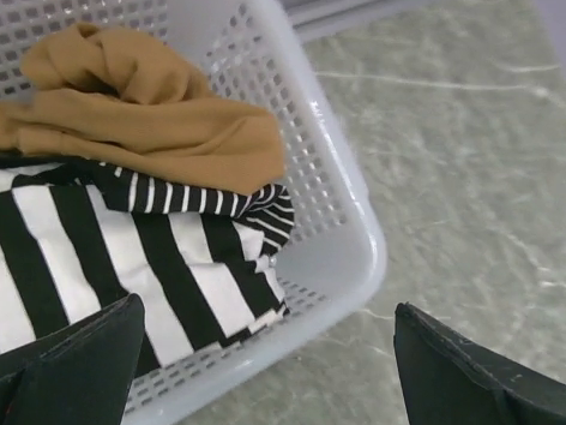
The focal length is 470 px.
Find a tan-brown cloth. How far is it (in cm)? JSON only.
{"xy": [118, 100], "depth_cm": 26.6}
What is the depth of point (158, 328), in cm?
26.5
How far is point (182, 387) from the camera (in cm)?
26.3
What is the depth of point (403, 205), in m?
0.446
